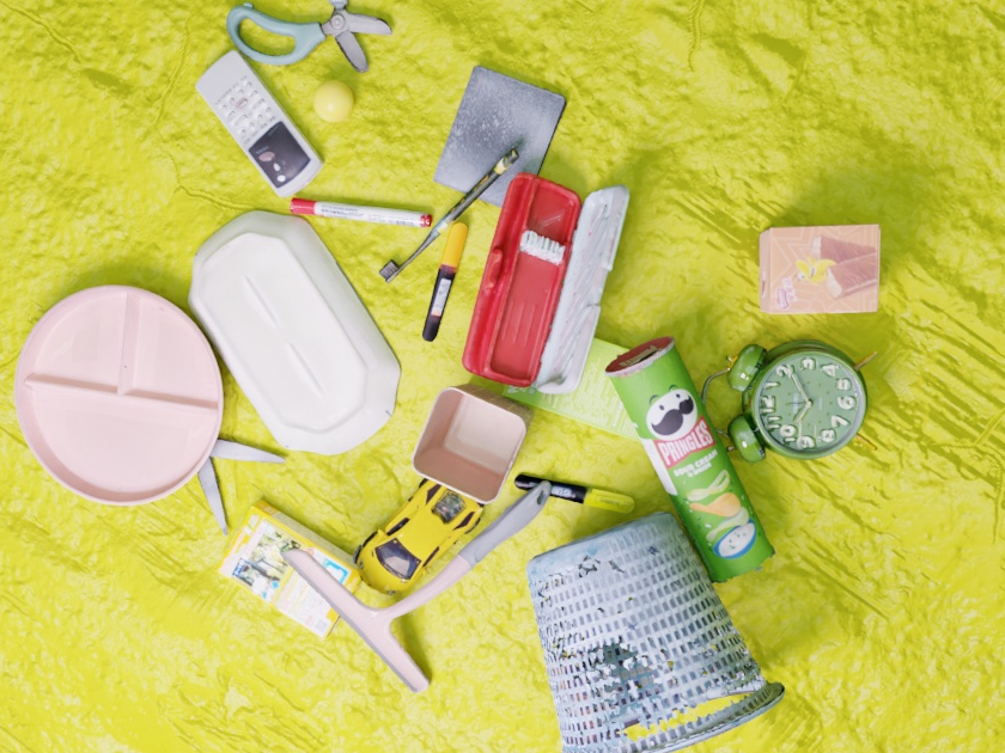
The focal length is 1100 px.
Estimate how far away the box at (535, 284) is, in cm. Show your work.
Edge pixels: (566, 188), (513, 386)
True size ≈ 19.0 cm
Size in pixels = √((566 − 513)² + (386 − 188)²) = 205 px
Depth = focal length × true size ÷ size in pixels = 1100 × 19.0 ÷ 205 = 102.0 cm
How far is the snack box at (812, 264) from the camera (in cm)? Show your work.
Edge pixels: (759, 267), (880, 267)
True size ≈ 11.1 cm
Size in pixels = 880 − 759 = 121 px
Depth = focal length × true size ÷ size in pixels = 1100 × 11.1 ÷ 121 = 100.9 cm
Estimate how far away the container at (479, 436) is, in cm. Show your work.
Edge pixels: (491, 392), (450, 488)
True size ≈ 10.2 cm
Size in pixels = √((491 − 450)² + (488 − 392)²) = 104 px
Depth = focal length × true size ÷ size in pixels = 1100 × 10.2 ÷ 104 = 107.9 cm
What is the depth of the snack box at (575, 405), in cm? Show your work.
Edge pixels: (502, 389), (638, 434)
True size ≈ 14.1 cm
Size in pixels = √((638 − 502)² + (434 − 389)²) = 143 px
Depth = focal length × true size ÷ size in pixels = 1100 × 14.1 ÷ 143 = 108.5 cm
